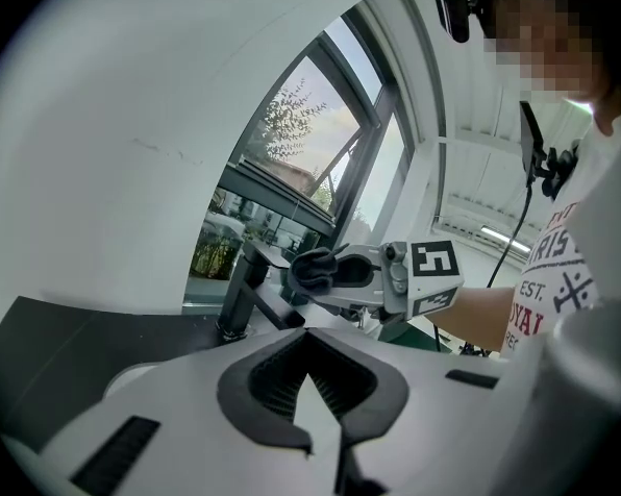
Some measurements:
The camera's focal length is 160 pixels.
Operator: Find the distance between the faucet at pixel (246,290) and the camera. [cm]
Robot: Approximately 23.1cm
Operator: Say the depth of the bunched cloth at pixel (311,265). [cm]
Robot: Approximately 18.9cm
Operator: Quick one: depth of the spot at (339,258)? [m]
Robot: Approximately 0.235m
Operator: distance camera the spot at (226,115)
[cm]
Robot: Approximately 19.9cm
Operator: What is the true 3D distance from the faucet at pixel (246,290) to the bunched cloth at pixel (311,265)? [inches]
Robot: Approximately 4.7in
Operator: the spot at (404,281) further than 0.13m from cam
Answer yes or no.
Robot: Yes
